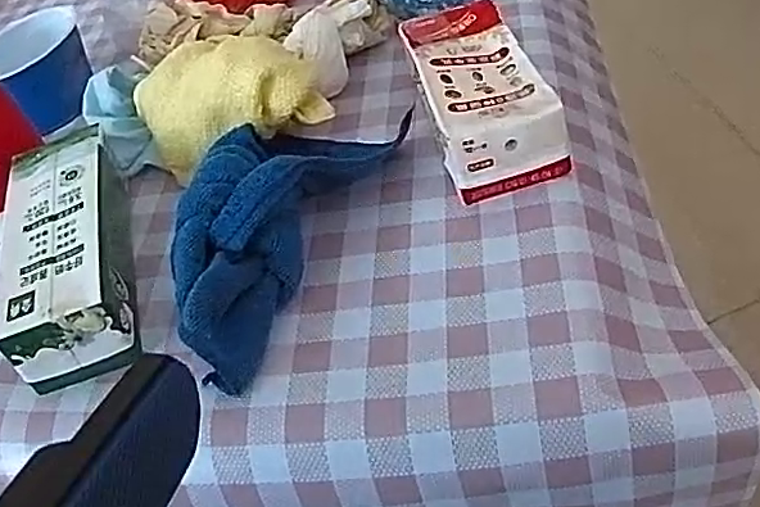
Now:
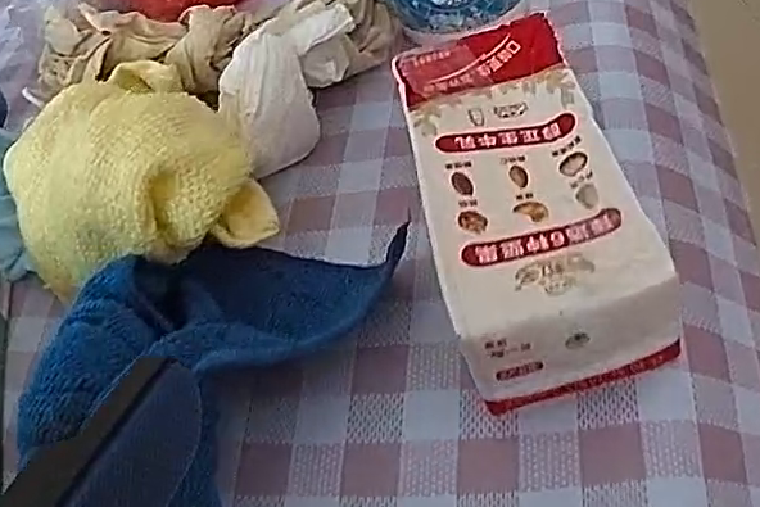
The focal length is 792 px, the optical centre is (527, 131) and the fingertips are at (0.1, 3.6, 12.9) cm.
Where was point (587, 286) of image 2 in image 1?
[516, 114]
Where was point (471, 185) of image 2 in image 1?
[451, 79]
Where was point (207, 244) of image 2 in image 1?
[291, 121]
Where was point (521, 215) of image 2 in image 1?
[479, 91]
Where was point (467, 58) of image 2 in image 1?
[445, 23]
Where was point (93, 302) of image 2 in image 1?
[224, 147]
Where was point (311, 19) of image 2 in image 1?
[343, 8]
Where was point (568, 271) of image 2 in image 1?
[506, 110]
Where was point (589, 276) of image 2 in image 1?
[517, 111]
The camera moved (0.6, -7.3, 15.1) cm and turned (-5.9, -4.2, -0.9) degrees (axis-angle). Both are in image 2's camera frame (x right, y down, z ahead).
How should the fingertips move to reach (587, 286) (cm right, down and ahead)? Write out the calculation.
Match in image 1: (516, 114)
Lens distortion: small
Without the rotation = (516, 114) rotated by (5.9, 4.2, 0.9) degrees = (575, 32)
Shift in y = 32 - 286 = -254 px
Pixels from centre = 32 - 131 = -99 px
Depth = (focal length × move down - pixels from centre × move ahead) / shift = (792 × (-7.3) - (-99) × 15.1) / (-254) = (-5781.6 - (-1494.9)) / (-254) = -4286.7 / (-254) = 16.9 cm
Right of the camera = (x - centre x) × depth / focal length = (587 - 527) × 16.9 / 792 = 1.3 cm
Down from the camera = (y - centre y) × depth / focal length = (286 - 131) × 16.9 / 792 = 3.3 cm
Offset = (right, down, depth) - fingertips = (1.3, 3.3, 16.9) - (0.1, 3.6, 12.9) = (1.2, -0.3, 4.0) cm
Would closing now pinch that exact spot? no
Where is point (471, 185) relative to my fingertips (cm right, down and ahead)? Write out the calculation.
Match in image 1: (451, 79)
Lens distortion: small
Without the rotation = (451, 79) rotated by (5.9, 4.2, 0.9) degrees = (510, -4)
Shift in y = -4 - 185 = -189 px
Pixels from centre = -4 - 131 = -135 px
Depth = (focal length × move down - pixels from centre × move ahead) / shift = (792 × (-7.3) - (-135) × 15.1) / (-189) = (-5781.6 - (-2038.5)) / (-189) = -3743.1 / (-189) = 19.8 cm
Right of the camera = (x - centre x) × depth / focal length = (471 - 527) × 19.8 / 792 = -1.4 cm
Down from the camera = (y - centre y) × depth / focal length = (185 - 131) × 19.8 / 792 = 1.4 cm
Offset = (right, down, depth) - fingertips = (-1.4, 1.4, 19.8) - (0.1, 3.6, 12.9) = (-1.5, -2.2, 6.9) cm
Would closing now pinch that exact spot? no
